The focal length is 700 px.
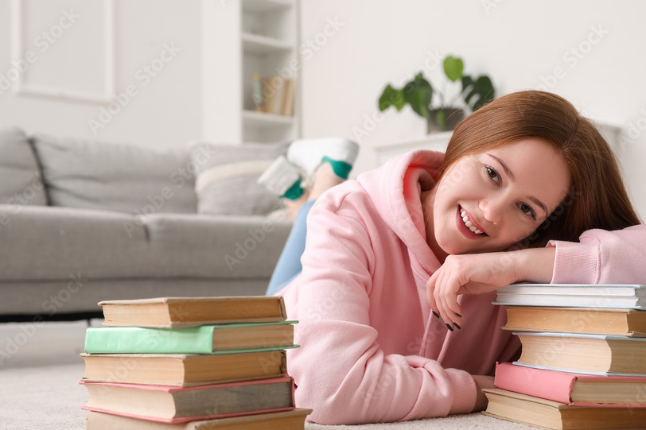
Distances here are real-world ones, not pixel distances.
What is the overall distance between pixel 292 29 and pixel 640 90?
8.72ft

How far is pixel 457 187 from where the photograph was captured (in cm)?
112

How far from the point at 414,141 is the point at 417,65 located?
0.82m

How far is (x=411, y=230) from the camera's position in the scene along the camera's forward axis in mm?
1171

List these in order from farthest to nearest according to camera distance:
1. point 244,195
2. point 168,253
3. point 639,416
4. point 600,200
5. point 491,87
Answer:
point 491,87
point 244,195
point 168,253
point 600,200
point 639,416

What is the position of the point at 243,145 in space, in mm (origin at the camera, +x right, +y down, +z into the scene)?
(-371, -325, 3278)

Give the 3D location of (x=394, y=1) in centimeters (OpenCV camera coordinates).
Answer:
(45, -136, 442)

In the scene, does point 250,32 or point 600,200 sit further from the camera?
point 250,32

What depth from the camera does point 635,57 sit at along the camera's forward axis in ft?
10.5

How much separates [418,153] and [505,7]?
9.19 ft

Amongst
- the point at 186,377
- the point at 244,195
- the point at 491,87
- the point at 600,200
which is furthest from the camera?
the point at 491,87

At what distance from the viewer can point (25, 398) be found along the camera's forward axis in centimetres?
142

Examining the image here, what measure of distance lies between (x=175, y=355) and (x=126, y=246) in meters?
1.65

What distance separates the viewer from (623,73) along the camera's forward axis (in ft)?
10.6

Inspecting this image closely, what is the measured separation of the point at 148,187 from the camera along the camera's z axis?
3.19 meters

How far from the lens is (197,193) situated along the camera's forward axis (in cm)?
325

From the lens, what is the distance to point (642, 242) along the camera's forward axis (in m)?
1.00

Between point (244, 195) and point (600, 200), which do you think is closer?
point (600, 200)

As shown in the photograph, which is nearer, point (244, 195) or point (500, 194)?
point (500, 194)

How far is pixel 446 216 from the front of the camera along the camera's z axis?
3.74 feet

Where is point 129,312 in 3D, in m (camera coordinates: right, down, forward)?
(-0.24, 0.12, 0.88)

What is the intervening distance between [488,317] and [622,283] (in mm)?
299

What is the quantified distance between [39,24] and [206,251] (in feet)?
7.57
